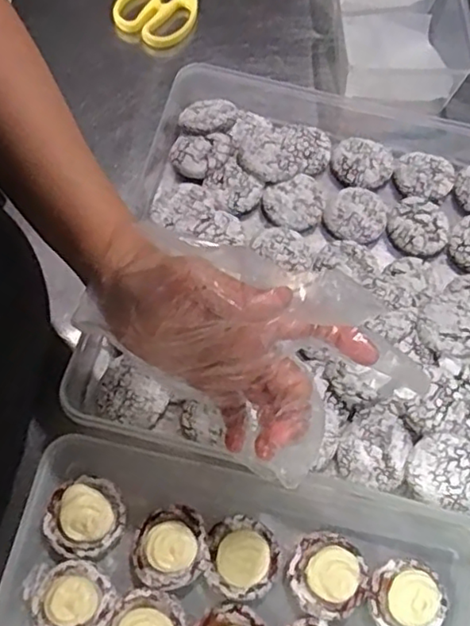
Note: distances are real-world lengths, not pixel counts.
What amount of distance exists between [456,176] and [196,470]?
30.8cm

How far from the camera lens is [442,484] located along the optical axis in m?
0.398

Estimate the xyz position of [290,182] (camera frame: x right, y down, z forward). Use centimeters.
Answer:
(4.4, -10.3, 49.1)

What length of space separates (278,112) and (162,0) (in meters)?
0.167

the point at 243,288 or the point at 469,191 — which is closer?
the point at 243,288

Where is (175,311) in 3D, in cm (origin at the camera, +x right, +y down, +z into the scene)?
(-2.8, -0.1, 29.6)

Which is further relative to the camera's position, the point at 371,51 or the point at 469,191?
the point at 371,51

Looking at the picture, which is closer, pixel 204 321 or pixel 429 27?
pixel 204 321

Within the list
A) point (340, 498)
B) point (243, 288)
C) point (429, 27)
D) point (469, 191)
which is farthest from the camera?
point (429, 27)

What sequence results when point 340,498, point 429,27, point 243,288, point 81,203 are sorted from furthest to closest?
point 429,27 → point 340,498 → point 81,203 → point 243,288

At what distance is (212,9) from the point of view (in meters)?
0.589

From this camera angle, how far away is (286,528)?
41.0 centimetres

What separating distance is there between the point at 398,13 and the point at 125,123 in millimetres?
267

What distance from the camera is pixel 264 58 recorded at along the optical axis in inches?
22.04

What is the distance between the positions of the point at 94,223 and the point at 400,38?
15.29 inches

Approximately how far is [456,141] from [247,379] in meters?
0.302

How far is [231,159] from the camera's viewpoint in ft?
1.625

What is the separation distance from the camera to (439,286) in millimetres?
465

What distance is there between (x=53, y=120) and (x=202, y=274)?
12.6 cm

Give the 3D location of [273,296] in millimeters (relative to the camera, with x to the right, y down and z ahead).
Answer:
(17, -7, 276)

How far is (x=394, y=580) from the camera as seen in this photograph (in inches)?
15.33

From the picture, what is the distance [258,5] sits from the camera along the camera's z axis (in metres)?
0.587

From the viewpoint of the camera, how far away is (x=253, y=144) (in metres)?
0.491
